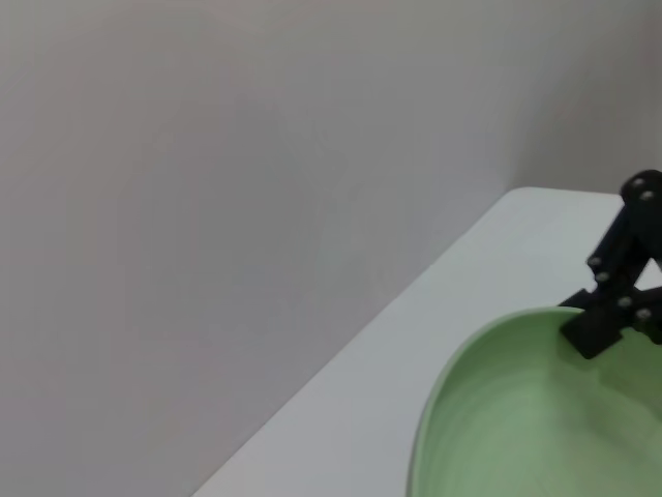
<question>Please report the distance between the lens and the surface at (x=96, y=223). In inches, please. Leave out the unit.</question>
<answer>15.1</answer>
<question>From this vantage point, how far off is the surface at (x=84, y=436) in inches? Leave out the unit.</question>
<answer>16.1</answer>
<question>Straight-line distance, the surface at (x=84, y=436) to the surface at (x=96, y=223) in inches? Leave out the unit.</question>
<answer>5.5</answer>
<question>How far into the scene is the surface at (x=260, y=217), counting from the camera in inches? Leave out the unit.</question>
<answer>18.7</answer>
